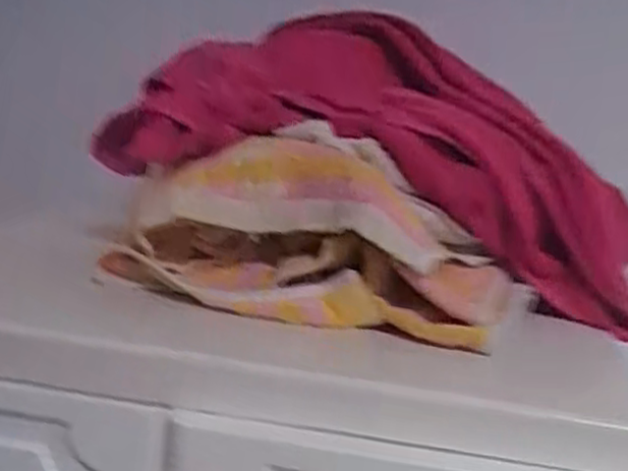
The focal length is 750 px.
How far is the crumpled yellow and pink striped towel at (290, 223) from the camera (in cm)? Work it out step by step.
Edge pixels: (127, 223), (532, 292)
Actual size ≈ 26.5 cm
Apparent size = √((532 - 127)² + (292 - 223)²) = 411 px
Depth = focal length × actual size / apparent size = 750 × 26.5 / 411 = 48.4 cm
